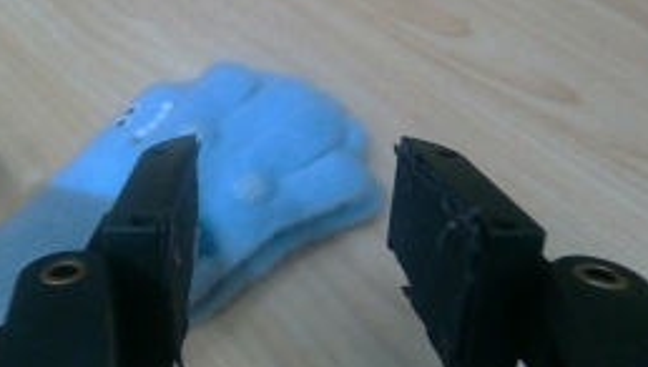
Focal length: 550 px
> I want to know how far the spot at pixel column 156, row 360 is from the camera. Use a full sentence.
The spot at pixel column 156, row 360 appears at a camera distance of 0.076m.
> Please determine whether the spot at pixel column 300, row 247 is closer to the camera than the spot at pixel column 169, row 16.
Yes
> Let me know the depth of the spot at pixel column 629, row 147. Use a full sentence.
Along the camera's viewing axis, the spot at pixel column 629, row 147 is 0.219m out.
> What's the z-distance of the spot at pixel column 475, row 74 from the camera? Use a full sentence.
The spot at pixel column 475, row 74 has a depth from the camera of 0.229m.
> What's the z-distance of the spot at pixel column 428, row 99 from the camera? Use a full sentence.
Relative to the camera, the spot at pixel column 428, row 99 sits at a depth of 0.223m.
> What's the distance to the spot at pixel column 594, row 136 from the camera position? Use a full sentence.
In camera coordinates, the spot at pixel column 594, row 136 has a depth of 0.220m.
